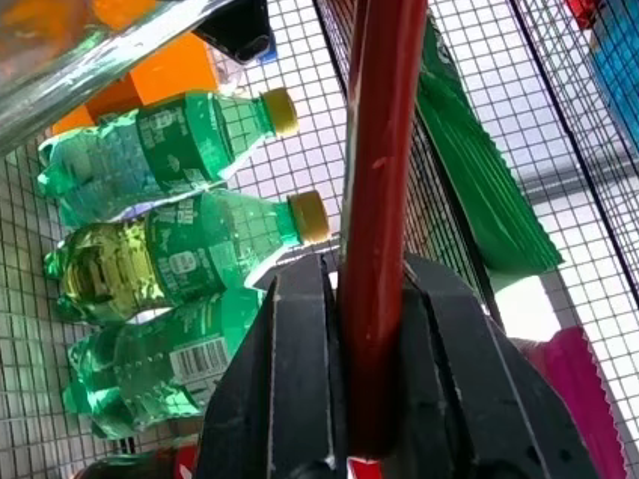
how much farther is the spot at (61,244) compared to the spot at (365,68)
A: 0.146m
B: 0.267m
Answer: B
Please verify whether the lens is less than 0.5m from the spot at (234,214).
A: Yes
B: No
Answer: A
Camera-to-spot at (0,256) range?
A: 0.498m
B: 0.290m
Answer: B
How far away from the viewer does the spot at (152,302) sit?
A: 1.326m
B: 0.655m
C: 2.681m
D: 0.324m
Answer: D
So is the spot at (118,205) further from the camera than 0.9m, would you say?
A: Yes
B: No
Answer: B
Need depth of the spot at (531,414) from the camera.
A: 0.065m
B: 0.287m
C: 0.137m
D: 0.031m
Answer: A
